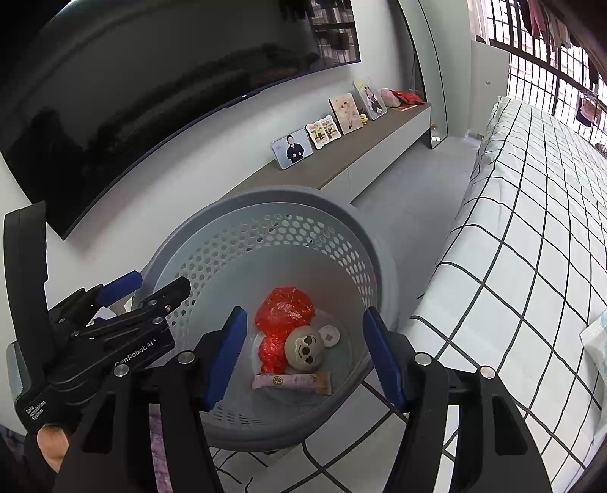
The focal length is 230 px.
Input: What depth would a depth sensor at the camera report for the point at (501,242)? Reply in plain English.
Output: The depth of the point at (501,242) is 12.9 centimetres.
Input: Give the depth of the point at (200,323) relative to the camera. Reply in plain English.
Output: The estimated depth of the point at (200,323) from the camera is 29.3 centimetres.
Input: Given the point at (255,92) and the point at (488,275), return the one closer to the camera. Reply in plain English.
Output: The nearer to the camera, of the point at (255,92) and the point at (488,275), is the point at (488,275).
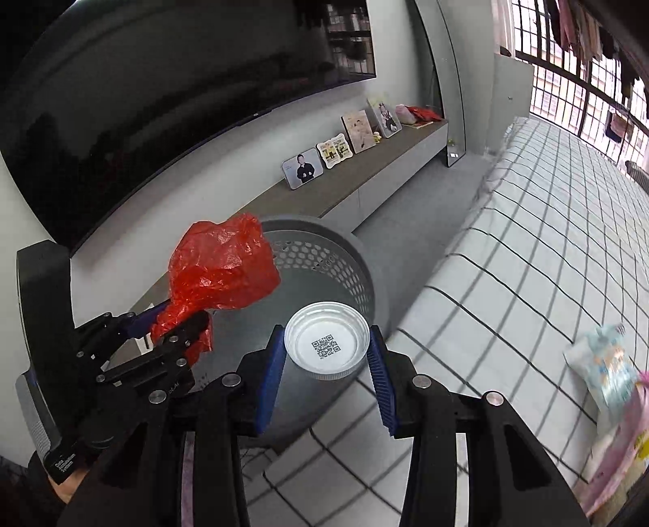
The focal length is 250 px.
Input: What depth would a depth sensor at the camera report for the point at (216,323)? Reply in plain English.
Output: The depth of the point at (216,323) is 33.0 centimetres.
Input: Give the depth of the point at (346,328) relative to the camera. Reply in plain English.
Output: The estimated depth of the point at (346,328) from the camera is 12.5 centimetres.
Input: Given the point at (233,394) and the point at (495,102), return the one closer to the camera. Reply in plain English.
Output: The nearer to the camera, of the point at (233,394) and the point at (495,102), is the point at (233,394).
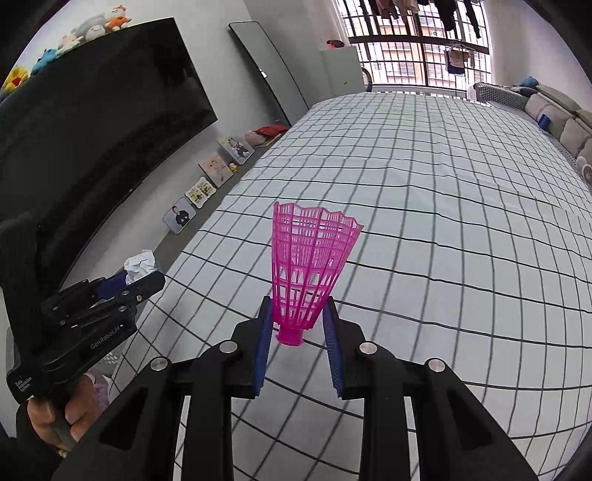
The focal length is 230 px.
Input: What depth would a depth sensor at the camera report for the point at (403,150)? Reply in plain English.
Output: The depth of the point at (403,150) is 35.9 centimetres.
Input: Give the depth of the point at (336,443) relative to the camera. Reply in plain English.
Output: The estimated depth of the point at (336,443) from the camera is 12.7 centimetres.
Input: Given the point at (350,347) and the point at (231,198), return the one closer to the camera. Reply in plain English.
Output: The nearer to the camera, of the point at (350,347) and the point at (231,198), is the point at (350,347).
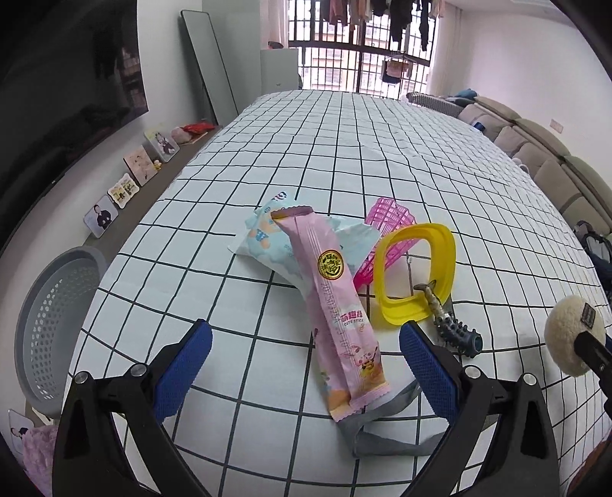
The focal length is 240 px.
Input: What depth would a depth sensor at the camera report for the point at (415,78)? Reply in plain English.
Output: The depth of the point at (415,78) is 268.3 centimetres.
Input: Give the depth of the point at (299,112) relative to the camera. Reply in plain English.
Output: The estimated depth of the point at (299,112) from the camera is 51.7 centimetres.
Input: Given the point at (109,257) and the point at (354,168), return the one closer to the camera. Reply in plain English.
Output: The nearer to the camera, of the point at (109,257) and the point at (354,168), is the point at (354,168).
